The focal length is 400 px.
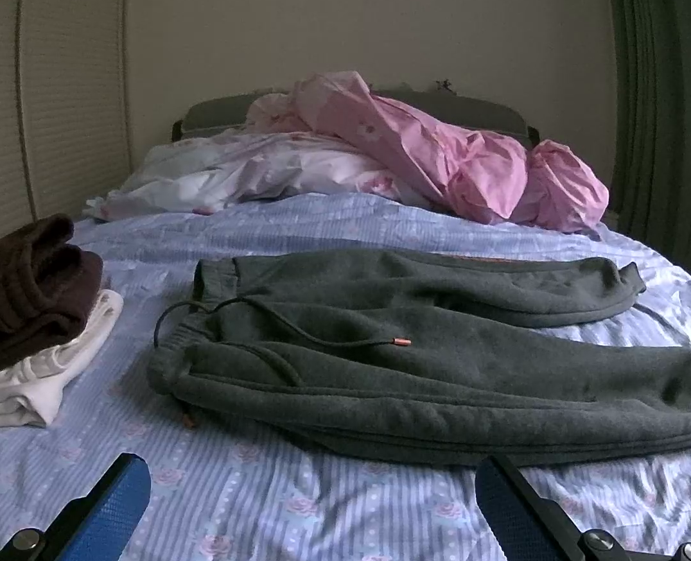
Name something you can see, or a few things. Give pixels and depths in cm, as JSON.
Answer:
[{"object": "grey pants", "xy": [419, 358], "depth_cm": 34.8}]

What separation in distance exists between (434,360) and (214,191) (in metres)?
0.711

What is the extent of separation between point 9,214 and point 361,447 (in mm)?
1708

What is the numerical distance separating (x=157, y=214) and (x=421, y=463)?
808mm

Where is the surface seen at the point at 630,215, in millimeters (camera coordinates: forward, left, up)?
(1768, -1581, 433)

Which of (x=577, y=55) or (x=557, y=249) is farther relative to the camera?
(x=577, y=55)

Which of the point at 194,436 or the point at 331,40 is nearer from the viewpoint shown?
the point at 194,436

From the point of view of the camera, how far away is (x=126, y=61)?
1897 mm

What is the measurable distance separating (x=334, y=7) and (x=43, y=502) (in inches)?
92.78

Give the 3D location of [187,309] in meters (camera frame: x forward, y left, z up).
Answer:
(0.471, 0.199, -0.032)

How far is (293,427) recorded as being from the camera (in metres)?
0.276

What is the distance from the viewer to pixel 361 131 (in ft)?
2.878

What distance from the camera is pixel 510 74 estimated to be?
190.2cm

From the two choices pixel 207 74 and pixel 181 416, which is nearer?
pixel 181 416

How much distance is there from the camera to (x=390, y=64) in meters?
1.934

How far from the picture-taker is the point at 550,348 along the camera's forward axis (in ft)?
1.248

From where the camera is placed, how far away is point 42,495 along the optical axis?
208mm

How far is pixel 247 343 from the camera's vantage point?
1.053ft
